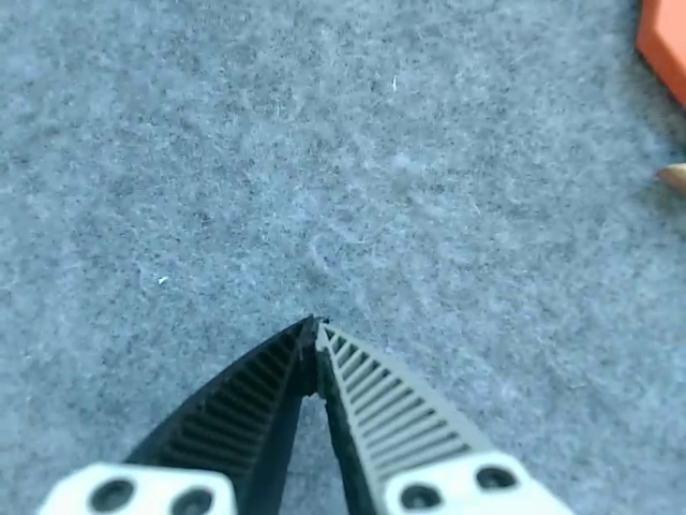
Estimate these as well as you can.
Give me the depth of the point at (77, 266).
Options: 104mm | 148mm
148mm

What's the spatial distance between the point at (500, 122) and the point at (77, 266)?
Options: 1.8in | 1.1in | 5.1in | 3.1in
5.1in

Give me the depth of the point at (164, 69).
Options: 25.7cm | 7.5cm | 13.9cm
13.9cm

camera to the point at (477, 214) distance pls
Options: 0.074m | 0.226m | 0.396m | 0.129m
0.129m

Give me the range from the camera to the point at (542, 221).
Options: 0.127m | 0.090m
0.127m

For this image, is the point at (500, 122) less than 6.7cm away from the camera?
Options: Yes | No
No

